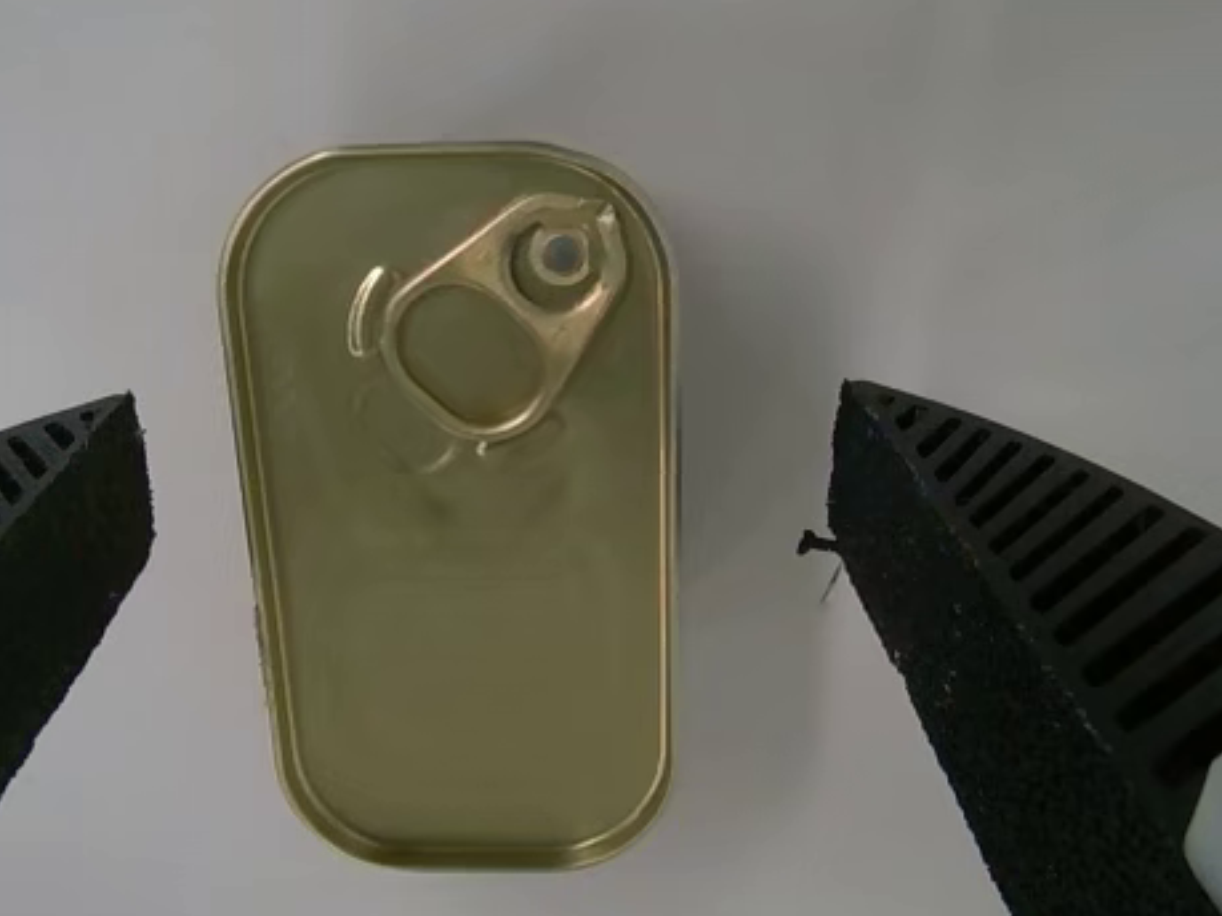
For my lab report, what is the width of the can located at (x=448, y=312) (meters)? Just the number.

0.058

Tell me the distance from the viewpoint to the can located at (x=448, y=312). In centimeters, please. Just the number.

13.5

